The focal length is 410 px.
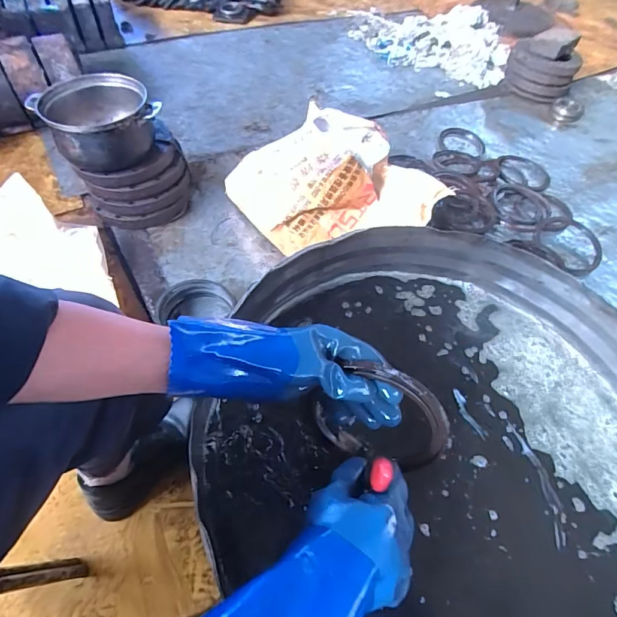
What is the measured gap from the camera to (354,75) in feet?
4.316

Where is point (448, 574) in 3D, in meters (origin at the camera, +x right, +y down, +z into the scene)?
(0.144, 0.274, 0.427)

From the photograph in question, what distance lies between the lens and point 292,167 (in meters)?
0.843

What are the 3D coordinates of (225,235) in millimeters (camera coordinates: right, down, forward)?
(-193, -170, 966)

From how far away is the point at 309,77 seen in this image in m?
1.300

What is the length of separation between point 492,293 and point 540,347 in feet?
0.323

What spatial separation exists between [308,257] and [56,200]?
0.798 meters

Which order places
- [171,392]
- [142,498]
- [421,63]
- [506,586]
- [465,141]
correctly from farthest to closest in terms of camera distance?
[421,63]
[465,141]
[142,498]
[506,586]
[171,392]

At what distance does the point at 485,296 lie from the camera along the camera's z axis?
61.1 cm

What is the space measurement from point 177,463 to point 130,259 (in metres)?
0.456

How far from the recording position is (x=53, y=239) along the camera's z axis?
0.845 meters

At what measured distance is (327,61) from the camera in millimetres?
1335

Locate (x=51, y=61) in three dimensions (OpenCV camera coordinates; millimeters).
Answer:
(-635, -610, 1026)

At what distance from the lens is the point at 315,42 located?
134.9 centimetres

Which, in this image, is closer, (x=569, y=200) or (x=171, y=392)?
(x=171, y=392)

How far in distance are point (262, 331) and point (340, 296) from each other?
269 mm

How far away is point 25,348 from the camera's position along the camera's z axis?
312 mm

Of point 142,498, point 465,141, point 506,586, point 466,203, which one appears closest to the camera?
point 506,586

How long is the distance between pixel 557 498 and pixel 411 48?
1.376m

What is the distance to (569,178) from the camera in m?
1.135

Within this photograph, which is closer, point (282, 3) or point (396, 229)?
point (396, 229)

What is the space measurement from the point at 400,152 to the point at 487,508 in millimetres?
941

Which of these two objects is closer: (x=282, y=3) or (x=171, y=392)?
(x=171, y=392)
